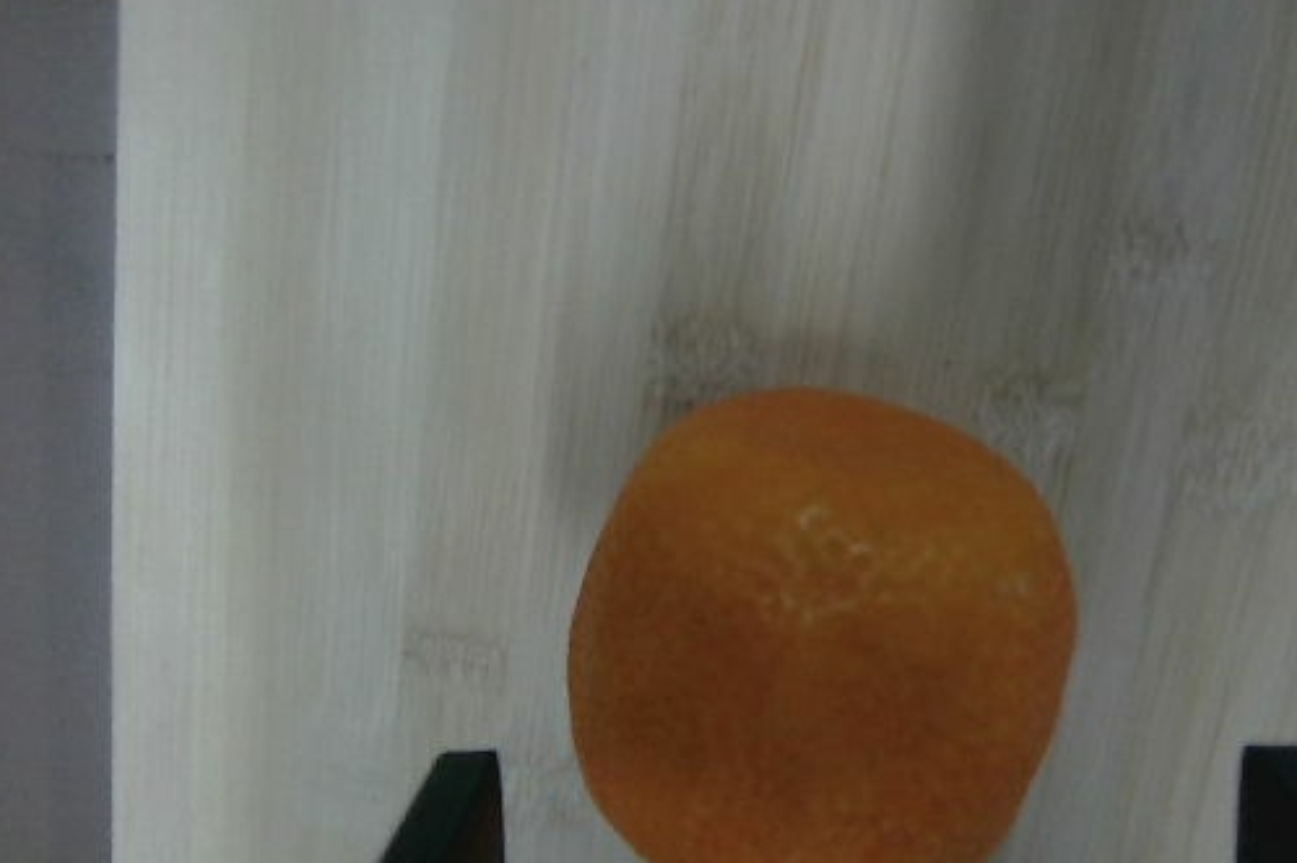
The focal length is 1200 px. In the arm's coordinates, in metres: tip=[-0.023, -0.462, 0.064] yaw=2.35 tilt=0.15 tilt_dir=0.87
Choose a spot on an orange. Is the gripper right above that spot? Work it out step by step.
Orange: at (825, 653)
Going straight down, the gripper lands at: (859, 779)
Offset right in the picture ≈ -0.004 m
Offset up in the picture ≈ 0.024 m
Picture right, in the arm's axes = (cos(yaw), sin(yaw)) = (cos(2.35), sin(2.35)) = (-0.703, 0.711)
Picture up, in the arm's axes = (-sin(yaw), cos(yaw)) = (-0.711, -0.703)
Move = offset right · picture right + offset up · picture up = -0.004 · (-0.703, 0.711) + 0.024 · (-0.711, -0.703) = (-0.014, -0.020) m
Goal = tip + move = (-0.023, -0.462) + (-0.014, -0.020) = (-0.037, -0.482) m
Distance to move = √((-0.014)² + (-0.020)²) = 0.024 m
Lined up (within 0.02 m)? 0.024 ≥ 0.02, so no
